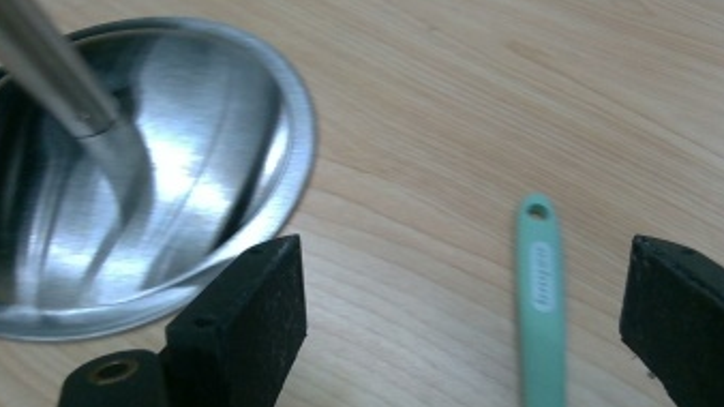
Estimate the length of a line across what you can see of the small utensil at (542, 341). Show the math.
True size ≈ 1.5 cm
Edge pixels: (517, 342), (566, 341)
Size in the image = √((566 − 517)² + (342 − 341)²) = 49 px
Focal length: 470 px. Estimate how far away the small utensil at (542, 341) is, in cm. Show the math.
Depth = focal length × true size ÷ size in the image = 470 × 1.5 ÷ 49 = 14.4 cm
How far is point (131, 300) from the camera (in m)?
0.15
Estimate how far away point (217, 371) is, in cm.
6.5
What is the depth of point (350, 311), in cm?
15.1
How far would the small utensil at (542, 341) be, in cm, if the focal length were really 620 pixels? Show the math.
Depth = focal length × true size ÷ size in the image = 620 × 1.5 ÷ 49 = 19.0 cm
